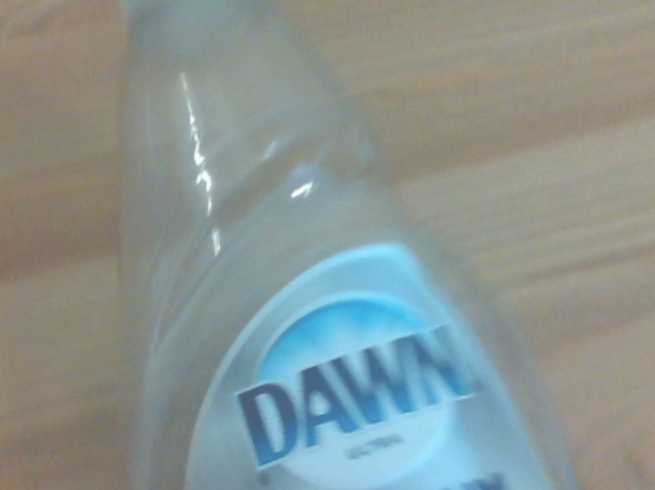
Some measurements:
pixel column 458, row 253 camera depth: 31.4 cm
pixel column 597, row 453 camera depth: 29.2 cm
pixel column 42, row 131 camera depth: 32.1 cm
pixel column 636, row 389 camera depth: 30.1 cm
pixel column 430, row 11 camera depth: 35.0 cm
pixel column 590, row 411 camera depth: 29.7 cm
